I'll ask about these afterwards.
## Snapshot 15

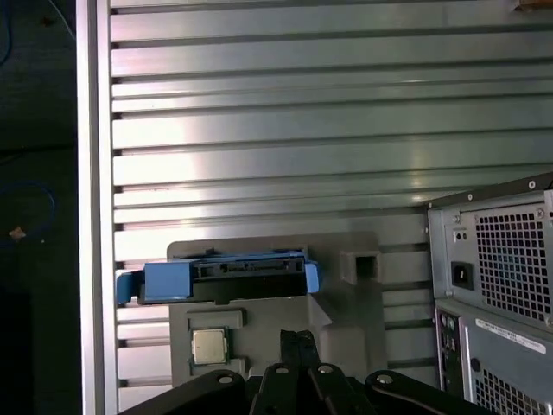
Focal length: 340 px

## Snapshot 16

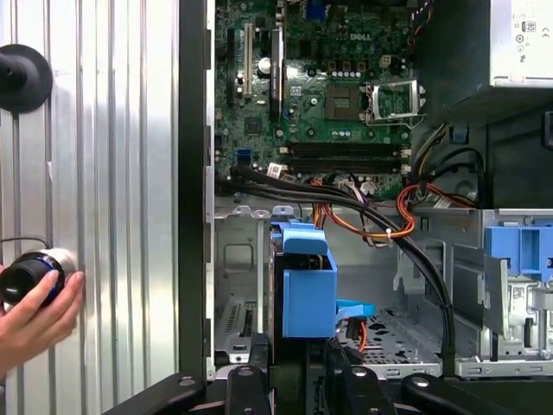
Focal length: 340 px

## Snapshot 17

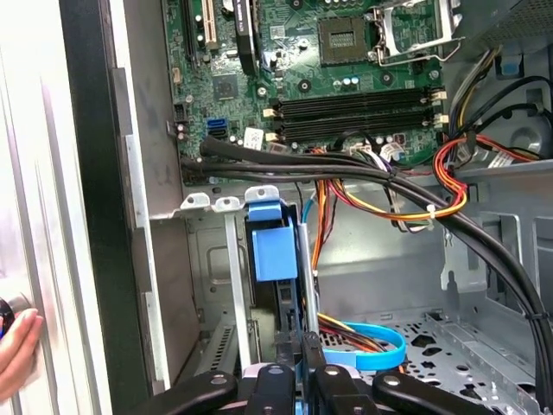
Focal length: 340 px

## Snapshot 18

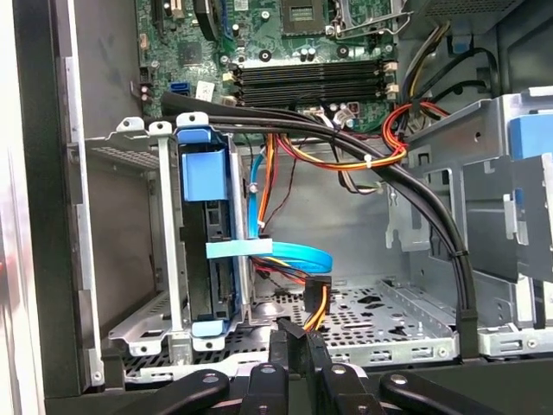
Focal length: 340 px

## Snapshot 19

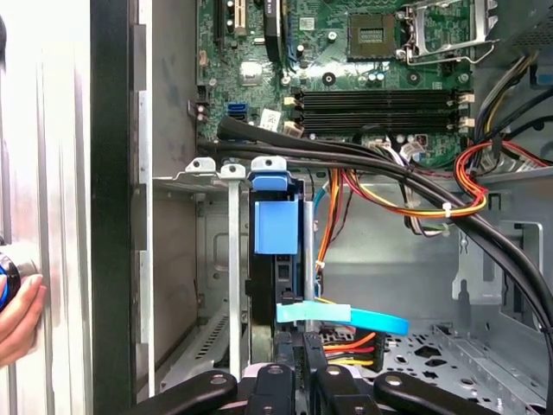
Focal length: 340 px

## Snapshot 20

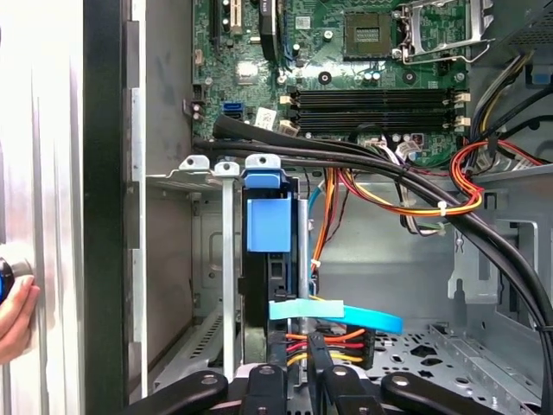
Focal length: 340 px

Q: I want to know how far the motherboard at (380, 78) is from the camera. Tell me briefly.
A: Depth: 30.3cm.
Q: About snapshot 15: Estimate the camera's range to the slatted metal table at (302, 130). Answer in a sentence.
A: Its depth is about 36.6cm.
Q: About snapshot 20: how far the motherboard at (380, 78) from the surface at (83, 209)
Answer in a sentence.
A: I'd say 26.2cm.
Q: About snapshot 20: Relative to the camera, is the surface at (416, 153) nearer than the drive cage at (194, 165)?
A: No.
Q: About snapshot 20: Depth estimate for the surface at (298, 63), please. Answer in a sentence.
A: It's roughly 30.6cm from the lens.
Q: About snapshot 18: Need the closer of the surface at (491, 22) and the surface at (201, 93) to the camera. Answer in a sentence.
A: It looks like the surface at (201, 93) is nearer.
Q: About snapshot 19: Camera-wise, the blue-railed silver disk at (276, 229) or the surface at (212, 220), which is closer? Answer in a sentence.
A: The blue-railed silver disk at (276, 229) sits closer.
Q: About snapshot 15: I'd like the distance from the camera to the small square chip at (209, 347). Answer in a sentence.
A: Its depth is about 32.7cm.
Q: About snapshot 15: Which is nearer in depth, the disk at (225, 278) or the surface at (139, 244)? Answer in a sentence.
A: The closer one is the disk at (225, 278).
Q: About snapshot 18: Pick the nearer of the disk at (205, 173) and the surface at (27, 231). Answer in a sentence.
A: That would be the disk at (205, 173).
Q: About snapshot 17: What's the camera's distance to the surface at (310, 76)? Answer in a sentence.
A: It's 30.9cm away.
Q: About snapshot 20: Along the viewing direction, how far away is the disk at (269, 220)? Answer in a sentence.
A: That's 16.9cm.
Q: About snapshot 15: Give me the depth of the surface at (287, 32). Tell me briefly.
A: Looks like 37.2cm.
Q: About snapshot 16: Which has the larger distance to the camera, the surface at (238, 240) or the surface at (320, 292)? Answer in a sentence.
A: That would be the surface at (238, 240).
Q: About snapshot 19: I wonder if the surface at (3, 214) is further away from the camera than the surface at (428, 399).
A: Yes.
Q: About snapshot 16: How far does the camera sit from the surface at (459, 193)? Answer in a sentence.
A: It's about 44.1cm away.
